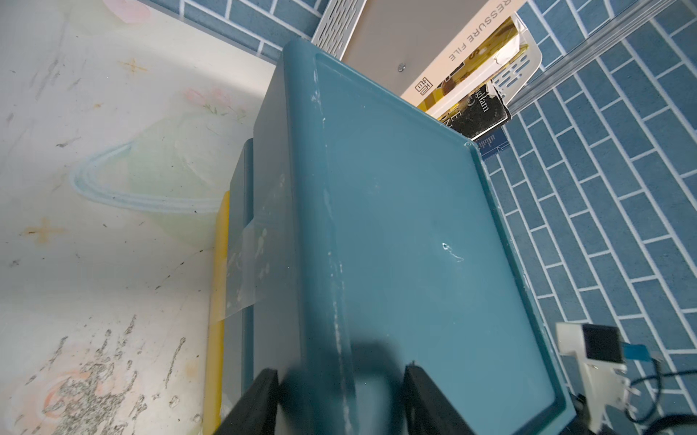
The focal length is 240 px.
[request] what is distance of the point at column 504, row 110 to the camera
A: 10.7 cm
B: 37.5 cm
C: 70.4 cm
D: 20.0 cm
[reply] B
[request] Estimate the distance from the camera to the point at column 109, row 25.
A: 31.6 cm
B: 56.6 cm
C: 17.6 cm
D: 9.8 cm
[reply] A
[request] Depth-wise, the point at column 190, row 62 or the point at column 559, row 25: which comes first?
A: the point at column 559, row 25
B: the point at column 190, row 62
[reply] B
[request] Work out how far the point at column 563, row 151 is from the point at column 457, row 232.
A: 68.2 cm
B: 27.5 cm
C: 43.3 cm
D: 17.5 cm
[reply] A
[request] Please determine whether the point at column 457, row 232 is closer to the camera than the point at column 563, row 151.
A: No
B: Yes
[reply] B
